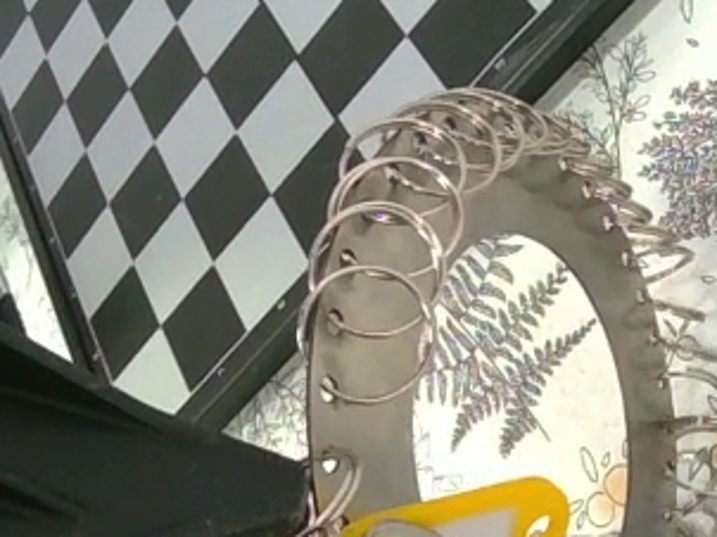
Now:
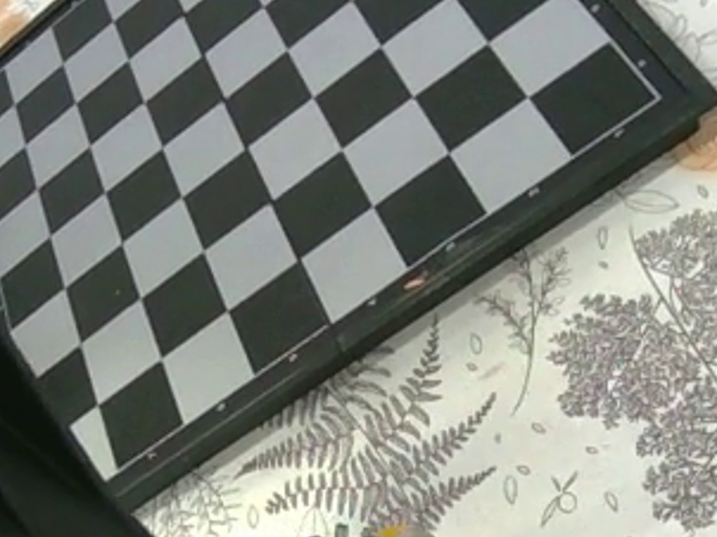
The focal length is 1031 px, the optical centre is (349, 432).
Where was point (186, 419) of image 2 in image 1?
[248, 325]
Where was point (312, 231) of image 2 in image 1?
[344, 81]
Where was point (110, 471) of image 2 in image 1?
[180, 399]
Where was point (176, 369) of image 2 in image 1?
[230, 271]
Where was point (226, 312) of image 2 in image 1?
[270, 196]
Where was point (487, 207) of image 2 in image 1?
[538, 4]
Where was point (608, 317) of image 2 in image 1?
[708, 108]
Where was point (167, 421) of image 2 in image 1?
[230, 331]
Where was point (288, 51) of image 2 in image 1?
out of view
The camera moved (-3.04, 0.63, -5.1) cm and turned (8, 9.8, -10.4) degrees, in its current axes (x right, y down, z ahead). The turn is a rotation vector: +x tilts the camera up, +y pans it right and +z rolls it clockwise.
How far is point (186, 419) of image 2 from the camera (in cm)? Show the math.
Same point in image 1: (248, 325)
Lens distortion: small
With the camera's turn undone = (248, 325) rotated by (-8, -9.8, 10.4) degrees = (76, 435)
Parallax in x = 76 - 186 = -110 px
Pixels from centre = 76 - 349 = -273 px
Depth = (focal length * move right - pixels from centre * move ahead) / parallax = (1031 * (-3.04) - (-273) * (-5.1)) / (-110) = (-3134.24 - 1392.3) / (-110) = -4526.54 / (-110) = 41.2 cm
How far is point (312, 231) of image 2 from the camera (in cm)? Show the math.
Same point in image 1: (344, 81)
Lens distortion: small
With the camera's turn undone = (344, 81) rotated by (-8, -9.8, 10.4) degrees = (219, 221)
Parallax in x = 219 - 312 = -93 px
Pixels from centre = 219 - 349 = -130 px
Depth = (focal length * move right - pixels from centre * move ahead) / parallax = (1031 * (-3.04) - (-130) * (-5.1)) / (-93) = (-3134.24 - 663) / (-93) = -3797.24 / (-93) = 40.8 cm
